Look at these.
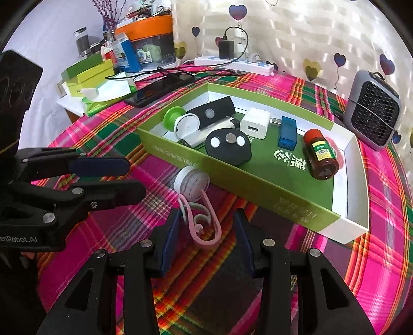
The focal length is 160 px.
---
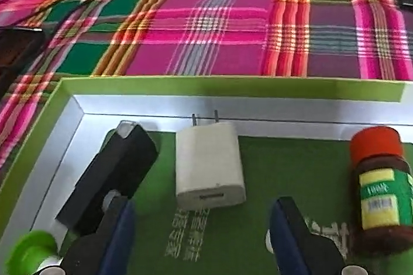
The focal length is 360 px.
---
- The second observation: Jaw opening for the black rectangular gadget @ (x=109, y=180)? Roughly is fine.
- 3 centimeters
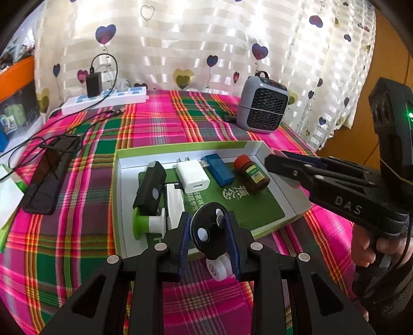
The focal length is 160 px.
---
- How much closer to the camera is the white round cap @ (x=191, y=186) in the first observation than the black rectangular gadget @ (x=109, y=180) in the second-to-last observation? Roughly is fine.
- 5 centimeters
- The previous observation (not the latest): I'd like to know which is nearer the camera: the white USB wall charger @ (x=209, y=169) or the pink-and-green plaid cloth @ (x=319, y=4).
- the white USB wall charger
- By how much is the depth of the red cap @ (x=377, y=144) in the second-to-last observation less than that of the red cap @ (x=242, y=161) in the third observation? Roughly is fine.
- 8 centimeters
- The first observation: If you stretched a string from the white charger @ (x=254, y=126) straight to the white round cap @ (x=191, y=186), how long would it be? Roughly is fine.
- 11 centimeters
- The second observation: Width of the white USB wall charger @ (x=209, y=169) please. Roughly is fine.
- 3 centimeters
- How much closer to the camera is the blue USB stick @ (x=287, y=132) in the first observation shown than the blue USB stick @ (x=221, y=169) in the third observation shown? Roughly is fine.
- 6 centimeters
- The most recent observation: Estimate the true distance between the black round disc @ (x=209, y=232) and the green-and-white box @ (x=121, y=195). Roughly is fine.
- 13 centimeters
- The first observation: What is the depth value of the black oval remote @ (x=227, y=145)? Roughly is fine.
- 15 centimeters
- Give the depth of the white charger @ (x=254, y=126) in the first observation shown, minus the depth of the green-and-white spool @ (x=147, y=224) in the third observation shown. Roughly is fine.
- 3 centimeters
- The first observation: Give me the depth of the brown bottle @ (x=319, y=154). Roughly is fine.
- 13 centimeters
